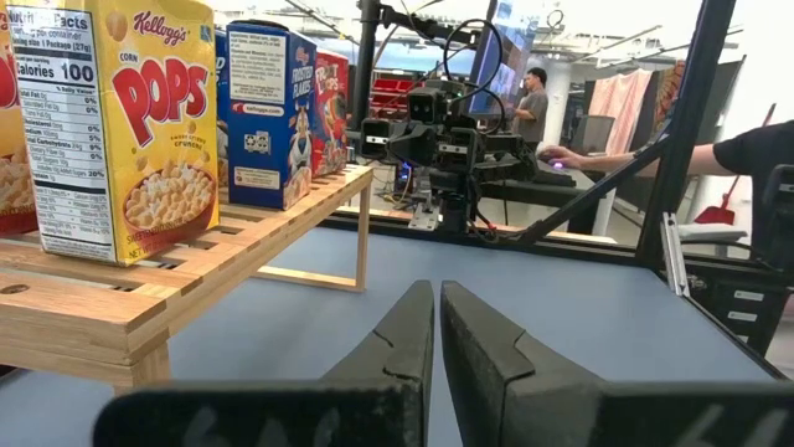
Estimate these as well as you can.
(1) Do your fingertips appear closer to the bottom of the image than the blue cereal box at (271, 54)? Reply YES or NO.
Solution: YES.
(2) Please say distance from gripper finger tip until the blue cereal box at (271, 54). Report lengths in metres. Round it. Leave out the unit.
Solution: 0.21
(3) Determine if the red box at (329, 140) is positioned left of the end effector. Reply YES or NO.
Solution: YES.
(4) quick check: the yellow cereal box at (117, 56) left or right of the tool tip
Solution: left
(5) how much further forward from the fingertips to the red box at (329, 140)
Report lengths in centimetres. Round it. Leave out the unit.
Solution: 30
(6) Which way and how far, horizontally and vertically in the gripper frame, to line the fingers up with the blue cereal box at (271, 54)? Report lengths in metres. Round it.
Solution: left 0.09, then up 0.07
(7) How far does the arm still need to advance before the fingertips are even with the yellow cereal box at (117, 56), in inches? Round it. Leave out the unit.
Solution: 3
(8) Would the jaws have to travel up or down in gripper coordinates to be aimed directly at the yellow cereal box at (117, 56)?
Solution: up
